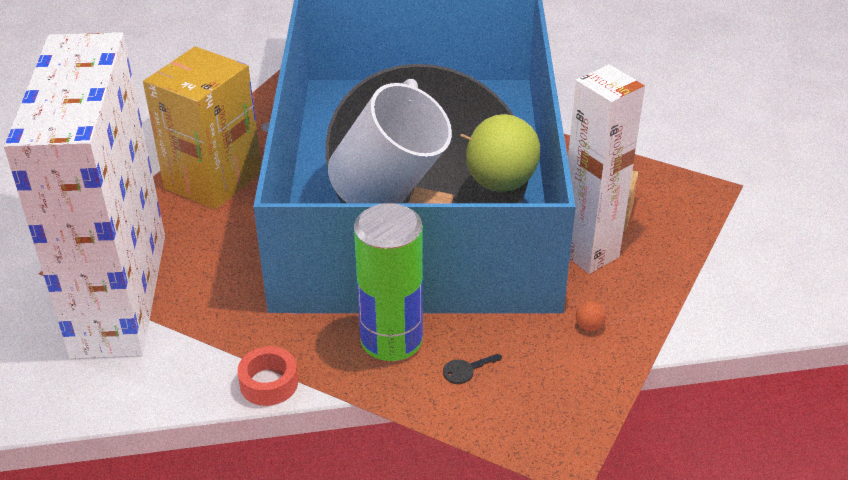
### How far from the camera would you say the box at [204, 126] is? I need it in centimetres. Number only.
100.9

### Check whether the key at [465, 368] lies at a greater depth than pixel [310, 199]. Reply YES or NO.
NO

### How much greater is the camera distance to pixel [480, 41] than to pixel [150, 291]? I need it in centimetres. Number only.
24.7

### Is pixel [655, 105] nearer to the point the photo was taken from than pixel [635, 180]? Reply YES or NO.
NO

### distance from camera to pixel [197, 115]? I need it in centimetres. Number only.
99.9

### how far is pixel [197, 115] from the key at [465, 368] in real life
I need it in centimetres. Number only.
33.9

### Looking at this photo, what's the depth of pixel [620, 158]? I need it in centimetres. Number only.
92.8

